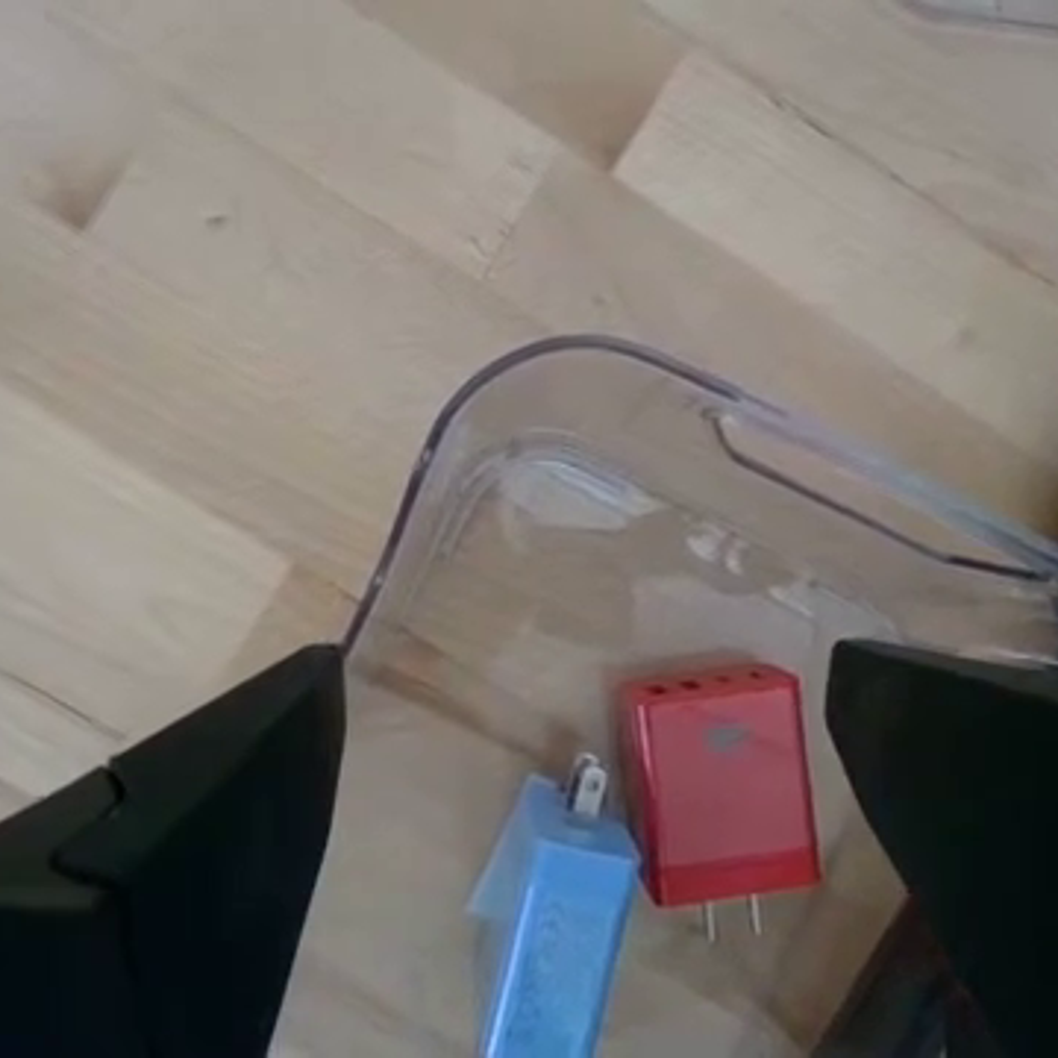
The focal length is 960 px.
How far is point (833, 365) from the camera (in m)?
0.282
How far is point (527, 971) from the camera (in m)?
0.228
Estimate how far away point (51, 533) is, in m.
0.265
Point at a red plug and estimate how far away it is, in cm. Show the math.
Pixel: (712, 750)
Edges: (704, 672), (731, 896)
Span in the image = √((731 − 704)² + (896 − 672)²) = 226 px
True span ≈ 6.0 cm
Depth = focal length × true span / span in the image = 960 × 6.0 / 226 = 25.5 cm
